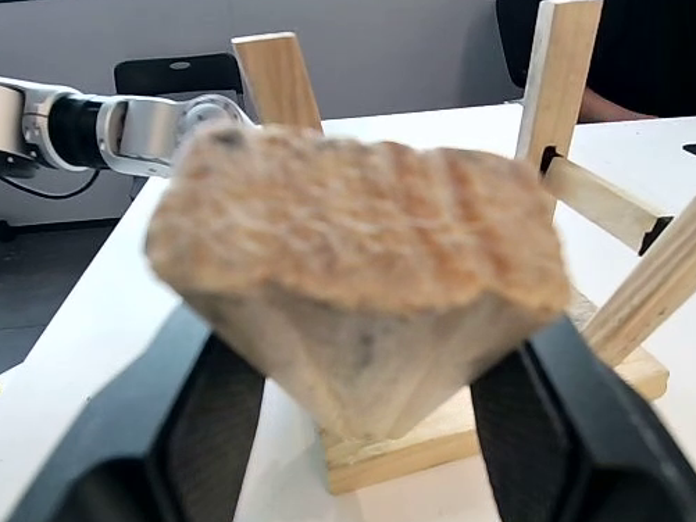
Question: Looking at this photo, would you say the point at 143,103 is nearer to the camera than the point at 421,521? True or false?
Answer: False

Question: Looking at this photo, is the point at 478,401 or the point at 11,469 farther from where the picture was taken?
Answer: Farther: the point at 11,469

Question: Say how far the point at 421,521 is from the point at 348,143.
Answer: ~23.9 cm

Question: Compare the depth of the point at 235,460 and the point at 117,304; which is closer to the camera?
Answer: The point at 235,460, I think.

Question: distance from camera to the point at 348,143?
Answer: Roughly 6.4 cm.

Question: Please give distance of the point at 143,103 from the point at 235,460.
Answer: My estimate is 32.4 cm.

